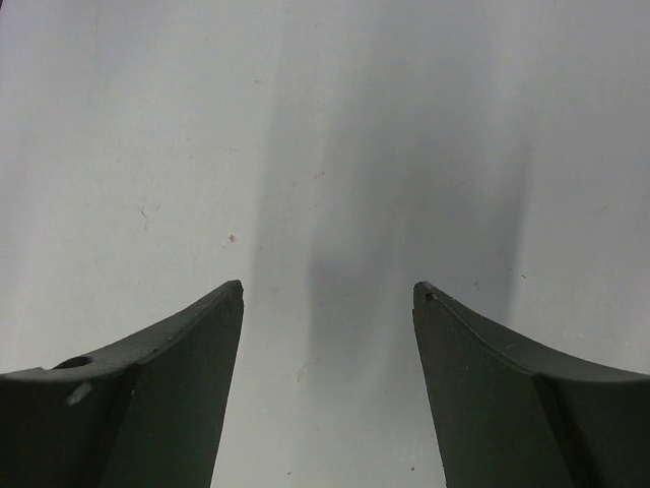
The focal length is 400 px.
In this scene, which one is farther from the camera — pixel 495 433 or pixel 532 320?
pixel 532 320

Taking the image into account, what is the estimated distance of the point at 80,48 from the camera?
0.27 metres

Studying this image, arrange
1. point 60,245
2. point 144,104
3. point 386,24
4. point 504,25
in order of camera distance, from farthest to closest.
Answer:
point 60,245
point 144,104
point 386,24
point 504,25

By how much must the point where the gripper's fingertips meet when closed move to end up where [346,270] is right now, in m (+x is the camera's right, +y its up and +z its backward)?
(0.012, 0.003, -0.039)

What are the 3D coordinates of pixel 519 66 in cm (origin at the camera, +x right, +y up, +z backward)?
(8.2, 7.3, -16.4)

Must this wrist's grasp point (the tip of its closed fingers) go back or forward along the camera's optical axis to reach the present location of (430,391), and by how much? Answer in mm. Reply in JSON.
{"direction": "back", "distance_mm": 24}

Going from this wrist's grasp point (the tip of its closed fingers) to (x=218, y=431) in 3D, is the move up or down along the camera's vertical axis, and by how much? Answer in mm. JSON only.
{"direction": "down", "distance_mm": 41}

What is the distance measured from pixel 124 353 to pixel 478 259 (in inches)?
5.39

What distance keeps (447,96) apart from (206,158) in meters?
0.13

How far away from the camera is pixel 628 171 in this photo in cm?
14.7

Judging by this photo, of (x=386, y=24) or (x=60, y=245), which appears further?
(x=60, y=245)

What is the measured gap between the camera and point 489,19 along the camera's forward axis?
170 millimetres

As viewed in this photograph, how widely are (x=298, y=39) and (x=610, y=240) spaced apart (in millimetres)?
172

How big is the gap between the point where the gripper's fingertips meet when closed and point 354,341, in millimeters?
49

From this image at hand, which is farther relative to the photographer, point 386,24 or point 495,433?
point 386,24

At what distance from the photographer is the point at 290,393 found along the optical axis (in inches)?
7.74

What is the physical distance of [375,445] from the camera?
179mm

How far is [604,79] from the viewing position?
15.2 centimetres

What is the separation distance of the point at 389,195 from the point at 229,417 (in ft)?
0.47

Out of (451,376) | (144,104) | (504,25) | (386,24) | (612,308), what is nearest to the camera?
(451,376)

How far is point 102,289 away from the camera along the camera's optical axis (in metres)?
0.25

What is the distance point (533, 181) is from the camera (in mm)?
160

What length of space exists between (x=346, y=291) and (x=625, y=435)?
14.4 centimetres

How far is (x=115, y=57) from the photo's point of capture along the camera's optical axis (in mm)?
260

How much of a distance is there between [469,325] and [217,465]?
0.18 metres

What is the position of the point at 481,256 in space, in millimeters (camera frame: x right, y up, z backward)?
(66, -7, -166)

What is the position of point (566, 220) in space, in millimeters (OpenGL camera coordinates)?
(95, 8, -154)
